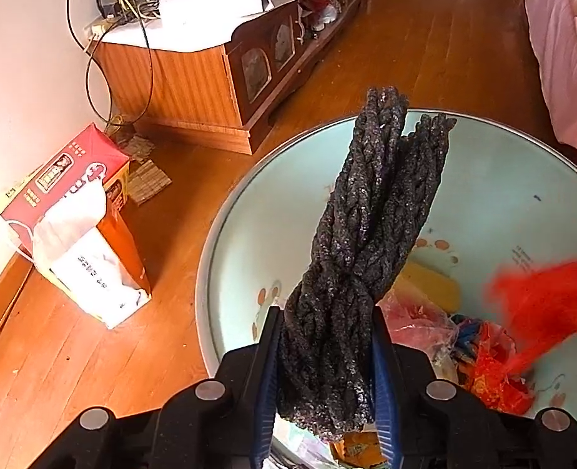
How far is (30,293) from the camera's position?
904mm

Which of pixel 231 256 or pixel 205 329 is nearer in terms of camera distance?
pixel 205 329

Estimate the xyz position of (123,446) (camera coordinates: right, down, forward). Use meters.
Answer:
(-0.035, 0.044, 0.066)

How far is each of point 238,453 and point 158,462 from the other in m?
0.02

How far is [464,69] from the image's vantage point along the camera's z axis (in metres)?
1.35

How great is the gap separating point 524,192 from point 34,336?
3.476 ft

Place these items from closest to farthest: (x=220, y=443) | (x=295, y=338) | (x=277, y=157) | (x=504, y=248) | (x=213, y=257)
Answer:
(x=220, y=443)
(x=295, y=338)
(x=213, y=257)
(x=277, y=157)
(x=504, y=248)

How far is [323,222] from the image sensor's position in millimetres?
128

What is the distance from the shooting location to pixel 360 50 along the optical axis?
1.47m

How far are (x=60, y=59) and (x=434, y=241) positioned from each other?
3.545 ft

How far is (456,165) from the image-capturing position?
24.0 centimetres

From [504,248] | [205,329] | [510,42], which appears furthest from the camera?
[510,42]

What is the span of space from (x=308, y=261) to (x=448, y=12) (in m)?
2.11

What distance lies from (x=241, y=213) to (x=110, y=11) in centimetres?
110.7

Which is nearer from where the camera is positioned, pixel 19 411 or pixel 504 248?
pixel 504 248

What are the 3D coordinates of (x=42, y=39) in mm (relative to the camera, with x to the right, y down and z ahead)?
(-681, -516, 789)

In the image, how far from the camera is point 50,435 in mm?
666

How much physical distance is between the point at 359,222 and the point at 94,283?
2.451 feet

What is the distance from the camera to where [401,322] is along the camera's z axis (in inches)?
9.95

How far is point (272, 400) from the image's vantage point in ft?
0.30

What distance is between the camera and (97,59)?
0.98m

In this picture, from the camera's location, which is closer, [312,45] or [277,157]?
[277,157]

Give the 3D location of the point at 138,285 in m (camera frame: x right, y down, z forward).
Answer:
(-0.341, 0.116, 0.822)
